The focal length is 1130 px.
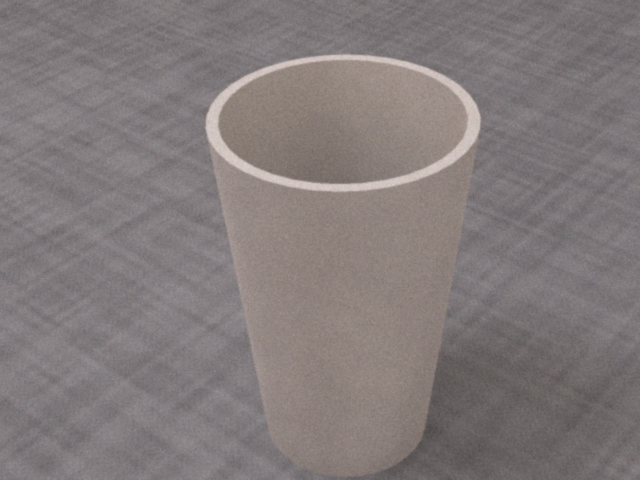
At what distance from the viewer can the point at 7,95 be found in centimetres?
50.5

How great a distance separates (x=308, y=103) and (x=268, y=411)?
87 mm

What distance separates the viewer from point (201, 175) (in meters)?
0.448

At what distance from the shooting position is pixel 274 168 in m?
0.310

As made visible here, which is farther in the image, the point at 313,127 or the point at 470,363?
the point at 470,363

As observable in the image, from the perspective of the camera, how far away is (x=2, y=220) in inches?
16.74

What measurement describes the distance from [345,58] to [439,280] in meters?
0.066

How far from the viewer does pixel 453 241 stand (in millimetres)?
281

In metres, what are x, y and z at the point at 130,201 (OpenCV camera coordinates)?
(-0.072, -0.015, 0.434)

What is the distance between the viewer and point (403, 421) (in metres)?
0.310

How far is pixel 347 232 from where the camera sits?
258mm

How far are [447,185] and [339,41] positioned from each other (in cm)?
29.3

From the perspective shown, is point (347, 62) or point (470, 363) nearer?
point (347, 62)

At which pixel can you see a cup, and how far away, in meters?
(344,247), 0.261 meters

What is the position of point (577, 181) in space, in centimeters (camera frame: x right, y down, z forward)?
(9.9, -2.3, 43.8)

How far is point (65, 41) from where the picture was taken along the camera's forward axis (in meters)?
0.549

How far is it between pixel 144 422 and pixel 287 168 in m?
0.089

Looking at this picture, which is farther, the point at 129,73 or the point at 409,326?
the point at 129,73
